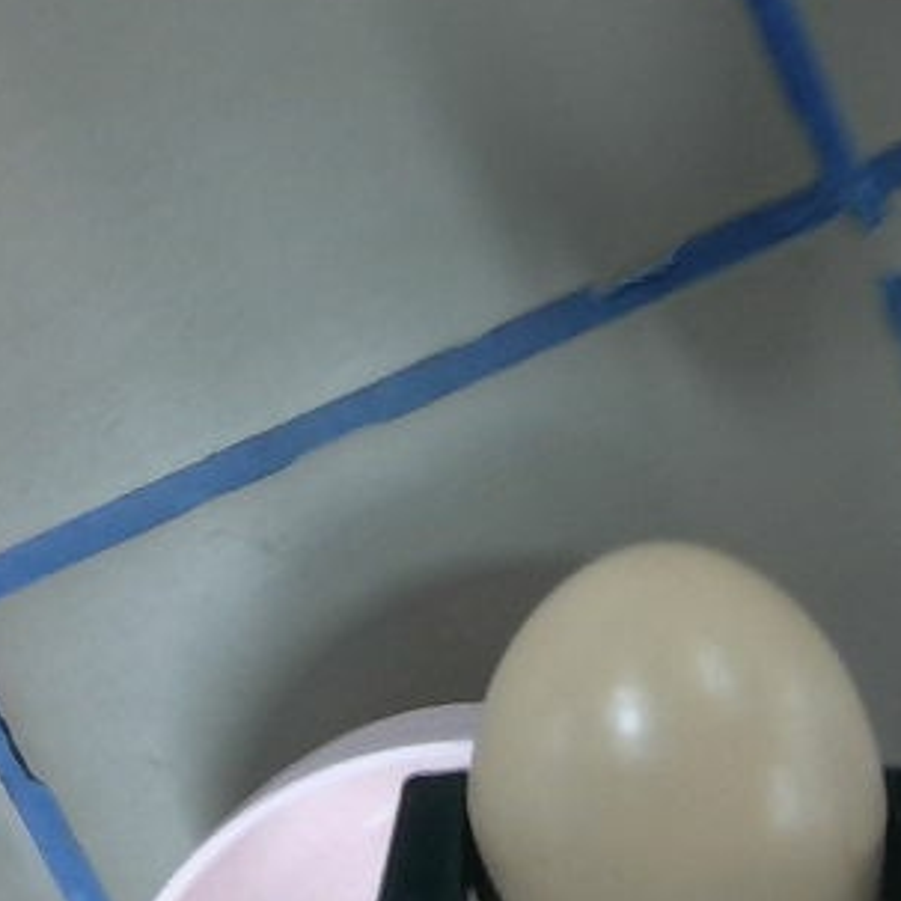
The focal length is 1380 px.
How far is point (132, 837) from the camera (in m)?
0.34
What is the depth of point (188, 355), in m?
0.32
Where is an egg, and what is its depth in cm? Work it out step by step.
Location: (676, 783)
Edge pixels: (471, 808), (884, 808)
Span in pixels = 884 − 471 = 413 px
True span ≈ 4.4 cm
Distance = focal length × true span ÷ span in pixels = 1380 × 4.4 ÷ 413 = 14.7 cm
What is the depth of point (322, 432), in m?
0.33
